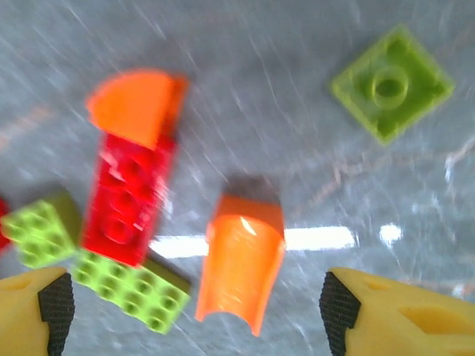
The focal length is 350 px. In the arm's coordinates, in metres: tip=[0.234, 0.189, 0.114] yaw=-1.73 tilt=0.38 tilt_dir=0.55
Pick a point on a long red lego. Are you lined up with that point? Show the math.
Long red lego: at (127, 208)
Where the gripper would land: (232, 206)
Error right in the picture ≈ -0.051 m
Error up in the picture ≈ -0.004 m
Picture right, in the arm's axes = (cos(yaw), sin(yaw)) = (cos(-1.73), sin(-1.73)) = (-0.159, -0.987)
Picture up, in the arm's axes = (-sin(yaw), cos(yaw)) = (0.987, -0.159)
Move = error right × picture right + error up × picture up = -0.051 × (-0.159, -0.987) + (-0.004) × (0.987, -0.159) = (0.004, 0.051) m
Target = tip + move = (0.234, 0.189) + (0.004, 0.051) = (0.238, 0.240) m
Distance to move = √(0.004² + 0.051²) = 0.051 m
Lined up (within 0.02 m)? 0.051 ≥ 0.02, so no
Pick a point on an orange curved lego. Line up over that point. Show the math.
Orange curved lego: at (243, 262)
Where the gripper would land: (232, 206)
Error right in the picture ≈ 0.005 m
Error up in the picture ≈ -0.025 m
Picture right, in the arm's axes = (cos(yaw), sin(yaw)) = (cos(-1.73), sin(-1.73)) = (-0.159, -0.987)
Picture up, in the arm's axes = (-sin(yaw), cos(yaw)) = (0.987, -0.159)
Move = error right × picture right + error up × picture up = 0.005 × (-0.159, -0.987) + (-0.025) × (0.987, -0.159) = (-0.025, -0.001) m
Target = tip + move = (0.234, 0.189) + (-0.025, -0.001) = (0.209, 0.188) m
Distance to move = √((-0.025)² + (-0.001)²) = 0.025 m
Already lined up (within 0.02 m)? 0.025 ≥ 0.02, so no
